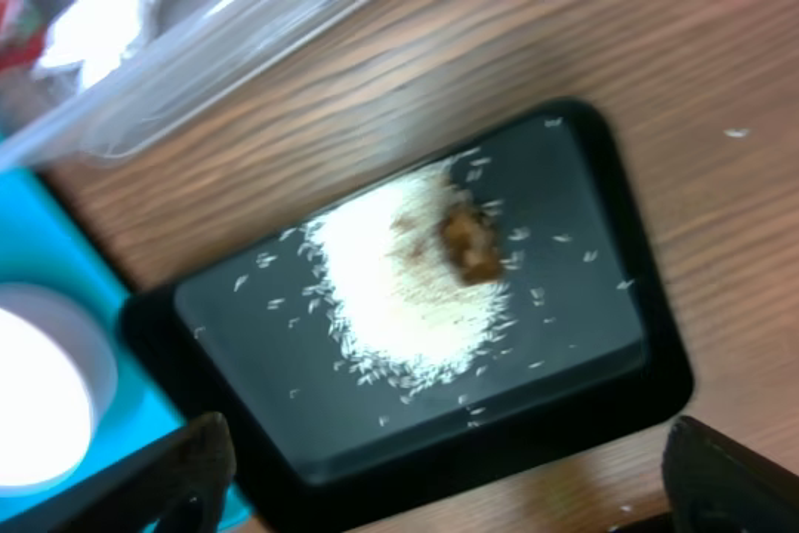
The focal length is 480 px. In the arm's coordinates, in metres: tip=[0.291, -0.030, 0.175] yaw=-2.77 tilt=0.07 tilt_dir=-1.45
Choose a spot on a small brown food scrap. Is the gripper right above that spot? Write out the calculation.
Small brown food scrap: pixel (468, 234)
Spot straight below the gripper: (442, 215)
Offset right in the picture ≈ 0.014 m
Offset up in the picture ≈ -0.006 m
Picture right, in the arm's axes = (cos(yaw), sin(yaw)) = (cos(-2.77), sin(-2.77)) = (-0.932, -0.363)
Picture up, in the arm's axes = (-sin(yaw), cos(yaw)) = (0.363, -0.932)
Move = offset right × picture right + offset up × picture up = 0.014 × (-0.932, -0.363) + (-0.006) × (0.363, -0.932) = (-0.015, 0.001) m
Target = tip + move = (0.291, -0.030) + (-0.015, 0.001) = (0.276, -0.029) m
Distance to move = √((-0.015)² + 0.001²) = 0.015 m
Lined up (within 0.02 m)? 0.015 < 0.02, so yes
